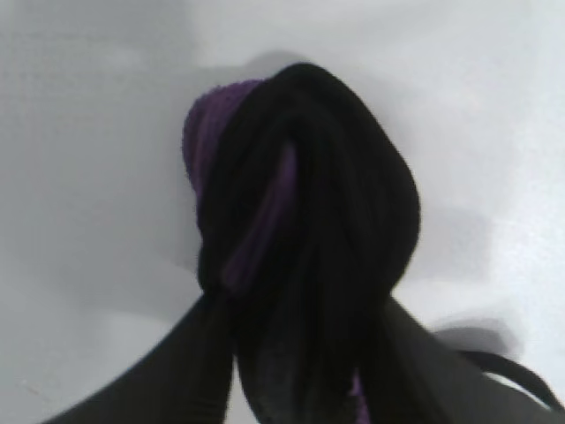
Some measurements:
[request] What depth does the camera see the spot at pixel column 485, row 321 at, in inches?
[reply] Around 5.8 inches
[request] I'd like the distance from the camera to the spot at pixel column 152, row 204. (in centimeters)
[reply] Around 15.5 centimeters
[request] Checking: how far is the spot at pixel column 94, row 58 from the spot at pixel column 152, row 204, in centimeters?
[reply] Around 5.1 centimeters
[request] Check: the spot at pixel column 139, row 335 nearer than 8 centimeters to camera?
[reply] No
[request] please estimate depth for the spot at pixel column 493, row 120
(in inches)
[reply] Around 5.3 inches
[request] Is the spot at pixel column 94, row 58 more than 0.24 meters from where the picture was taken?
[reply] No
